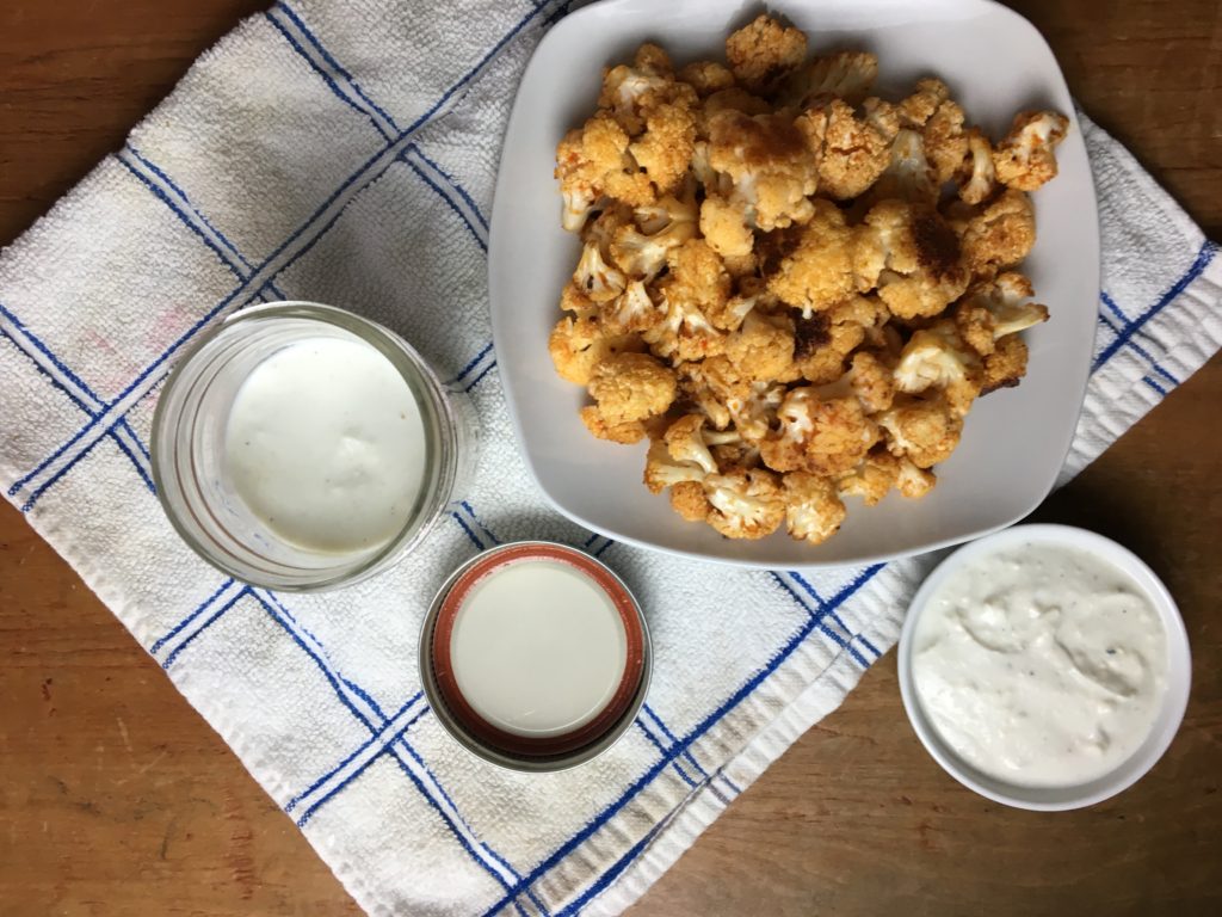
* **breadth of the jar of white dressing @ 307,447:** 8 cm
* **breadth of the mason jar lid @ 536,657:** 7 cm
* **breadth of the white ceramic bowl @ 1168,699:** 9 cm
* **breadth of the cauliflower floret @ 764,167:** 4 cm
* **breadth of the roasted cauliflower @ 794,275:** 15 cm
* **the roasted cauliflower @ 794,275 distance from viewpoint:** 38 cm
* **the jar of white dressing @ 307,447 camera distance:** 38 cm
